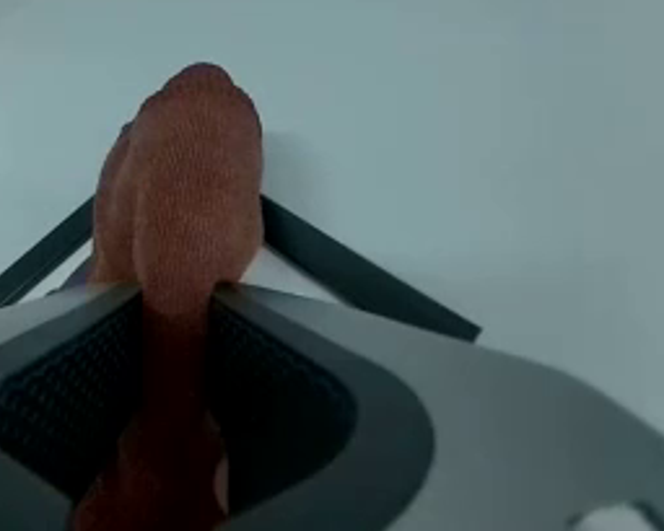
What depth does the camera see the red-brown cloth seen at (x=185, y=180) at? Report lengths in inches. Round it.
approximately 4 inches
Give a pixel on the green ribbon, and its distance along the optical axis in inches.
no green ribbon in this image
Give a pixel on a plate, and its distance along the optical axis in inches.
plate not visible
